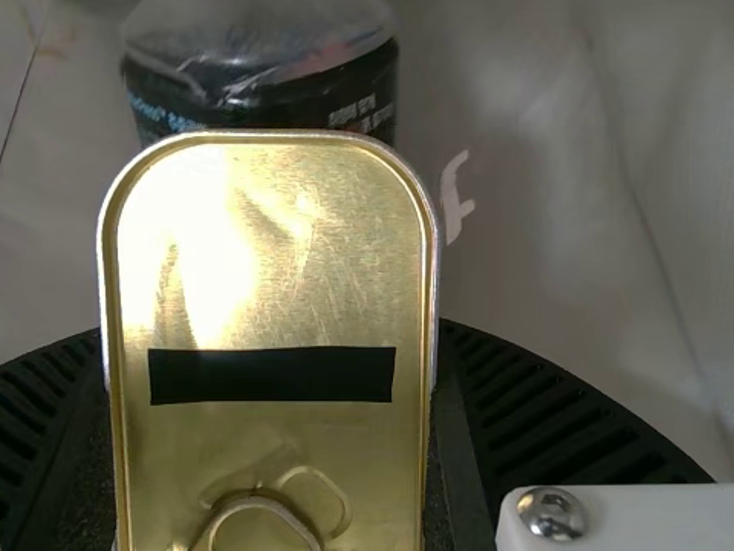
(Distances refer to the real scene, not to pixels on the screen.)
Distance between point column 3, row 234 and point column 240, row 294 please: 14.5 centimeters
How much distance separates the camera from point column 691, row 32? 27.0 centimeters
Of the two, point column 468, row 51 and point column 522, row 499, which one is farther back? point column 468, row 51
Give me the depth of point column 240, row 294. 9.7 centimeters
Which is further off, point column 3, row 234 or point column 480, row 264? point column 480, row 264
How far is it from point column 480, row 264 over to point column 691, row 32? 13.8 centimeters
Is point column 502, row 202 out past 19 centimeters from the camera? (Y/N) Y
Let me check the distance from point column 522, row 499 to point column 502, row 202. 20.2 centimeters
